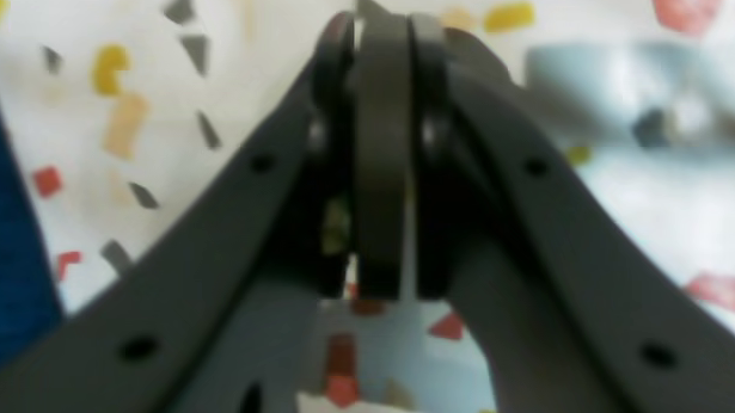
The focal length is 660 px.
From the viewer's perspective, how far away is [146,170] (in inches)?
6.06

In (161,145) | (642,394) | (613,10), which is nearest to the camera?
(642,394)

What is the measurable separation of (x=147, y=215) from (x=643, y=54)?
11.5 centimetres

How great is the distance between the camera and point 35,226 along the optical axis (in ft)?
0.549

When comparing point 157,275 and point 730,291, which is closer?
point 157,275

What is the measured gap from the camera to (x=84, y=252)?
167mm

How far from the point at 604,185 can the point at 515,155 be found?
5.2 cm

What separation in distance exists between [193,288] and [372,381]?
10.2cm

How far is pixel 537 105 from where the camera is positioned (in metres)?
0.126

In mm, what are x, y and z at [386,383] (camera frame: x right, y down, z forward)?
(5, 41, 162)

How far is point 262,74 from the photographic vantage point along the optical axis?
137 millimetres

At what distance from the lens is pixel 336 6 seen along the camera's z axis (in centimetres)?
12.7

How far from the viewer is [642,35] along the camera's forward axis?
0.377 feet

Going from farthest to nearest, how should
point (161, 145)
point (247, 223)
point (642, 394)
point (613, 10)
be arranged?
point (161, 145)
point (613, 10)
point (247, 223)
point (642, 394)

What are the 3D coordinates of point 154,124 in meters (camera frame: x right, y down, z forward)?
(-0.048, -0.019, 0.148)

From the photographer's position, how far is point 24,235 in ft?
0.550

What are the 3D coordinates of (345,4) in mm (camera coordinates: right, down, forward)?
(-4, -40, 126)

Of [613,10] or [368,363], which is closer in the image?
[613,10]

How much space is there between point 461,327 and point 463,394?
1.7 centimetres

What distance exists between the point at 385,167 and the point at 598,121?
0.055 meters

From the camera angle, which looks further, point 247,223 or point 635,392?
point 247,223

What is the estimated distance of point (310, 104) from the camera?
0.310 ft

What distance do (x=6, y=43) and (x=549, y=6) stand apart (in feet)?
0.396
